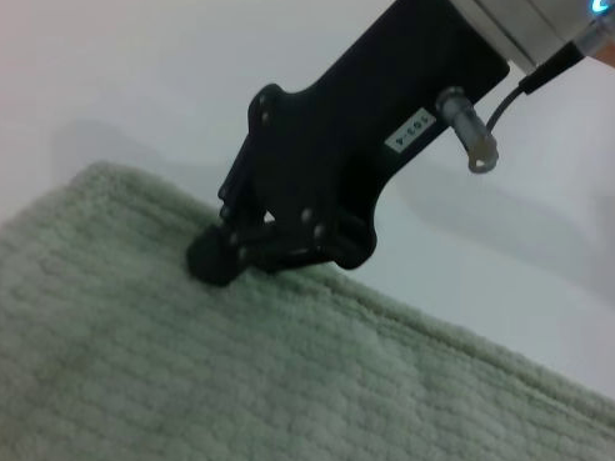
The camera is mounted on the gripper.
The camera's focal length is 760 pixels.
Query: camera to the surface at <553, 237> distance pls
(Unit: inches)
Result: ~16.8 inches
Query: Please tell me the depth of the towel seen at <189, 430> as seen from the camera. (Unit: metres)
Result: ~0.256 metres
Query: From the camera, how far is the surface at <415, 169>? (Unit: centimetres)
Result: ~44.1 centimetres
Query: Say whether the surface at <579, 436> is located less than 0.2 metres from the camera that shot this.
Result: nope
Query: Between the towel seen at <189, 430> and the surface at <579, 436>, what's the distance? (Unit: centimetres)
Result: ~15.6 centimetres
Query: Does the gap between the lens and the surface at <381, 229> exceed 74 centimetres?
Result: nope
